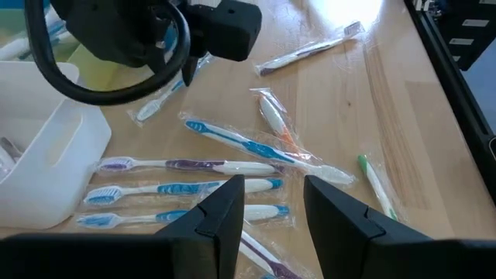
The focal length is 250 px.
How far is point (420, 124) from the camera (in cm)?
28.9
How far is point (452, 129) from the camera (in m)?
0.284
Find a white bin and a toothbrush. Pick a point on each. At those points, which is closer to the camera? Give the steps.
White bin: pixel (57, 127), depth ≈ 20.5 cm
Toothbrush: pixel (326, 171), depth ≈ 23.7 cm
Depths: 20.5 < 23.7
Answer: white bin
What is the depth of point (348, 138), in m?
0.278
